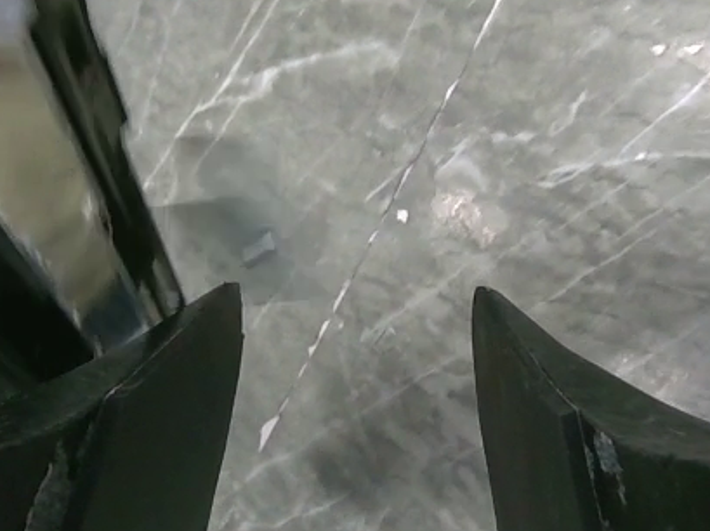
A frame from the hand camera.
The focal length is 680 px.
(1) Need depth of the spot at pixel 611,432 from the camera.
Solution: 7.3 centimeters, roughly.
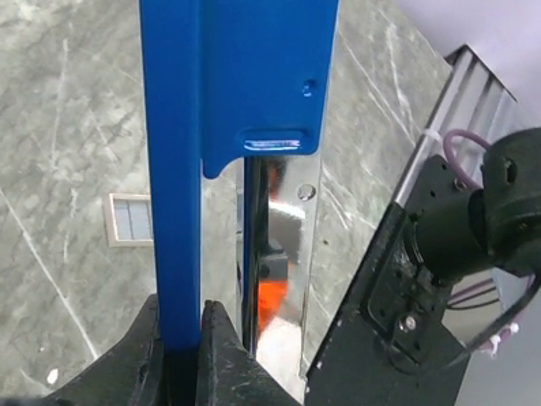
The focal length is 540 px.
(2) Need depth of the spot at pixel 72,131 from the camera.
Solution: 32.4 centimeters, roughly.
